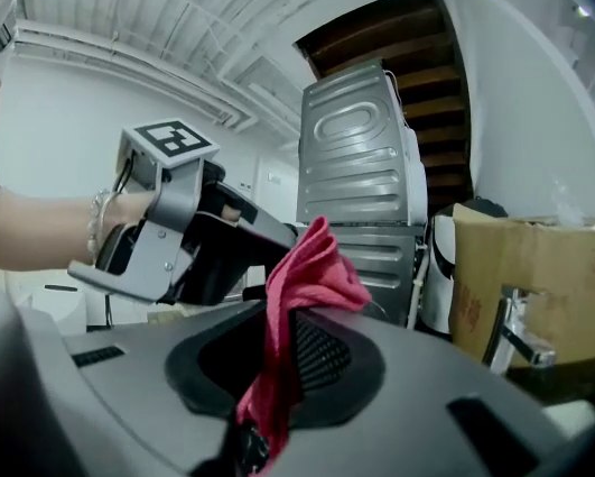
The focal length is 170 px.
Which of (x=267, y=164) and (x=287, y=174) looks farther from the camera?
(x=287, y=174)

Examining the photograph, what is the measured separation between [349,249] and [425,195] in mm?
337

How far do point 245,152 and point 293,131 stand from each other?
2.367 feet

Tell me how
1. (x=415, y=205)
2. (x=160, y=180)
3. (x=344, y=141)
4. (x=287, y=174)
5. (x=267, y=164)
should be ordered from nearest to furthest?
(x=160, y=180), (x=415, y=205), (x=344, y=141), (x=267, y=164), (x=287, y=174)

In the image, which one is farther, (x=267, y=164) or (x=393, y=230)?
(x=267, y=164)

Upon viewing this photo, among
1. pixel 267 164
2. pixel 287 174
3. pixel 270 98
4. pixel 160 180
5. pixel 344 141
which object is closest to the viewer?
pixel 160 180

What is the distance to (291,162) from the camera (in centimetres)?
286.9

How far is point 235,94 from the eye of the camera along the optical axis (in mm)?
1410

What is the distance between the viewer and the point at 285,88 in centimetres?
149.6

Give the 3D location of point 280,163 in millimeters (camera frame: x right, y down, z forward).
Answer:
(-272, -1261, 2659)

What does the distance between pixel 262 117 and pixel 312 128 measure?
1555mm

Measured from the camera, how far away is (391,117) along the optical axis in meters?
0.526

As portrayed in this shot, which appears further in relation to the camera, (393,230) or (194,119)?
(194,119)

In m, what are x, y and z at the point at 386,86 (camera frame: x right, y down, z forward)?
(0.398, -0.631, 0.523)

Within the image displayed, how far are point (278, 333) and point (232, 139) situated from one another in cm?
245.6

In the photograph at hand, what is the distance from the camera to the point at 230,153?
1.941 meters

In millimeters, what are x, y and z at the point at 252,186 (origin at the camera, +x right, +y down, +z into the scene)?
(-633, -729, 2269)

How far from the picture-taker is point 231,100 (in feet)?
4.565

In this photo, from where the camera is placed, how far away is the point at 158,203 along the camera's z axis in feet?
0.275

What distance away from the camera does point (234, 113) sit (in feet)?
5.235

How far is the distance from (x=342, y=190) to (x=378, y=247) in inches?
10.19

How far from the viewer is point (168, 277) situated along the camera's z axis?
8.7 centimetres

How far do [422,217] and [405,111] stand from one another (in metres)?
1.322
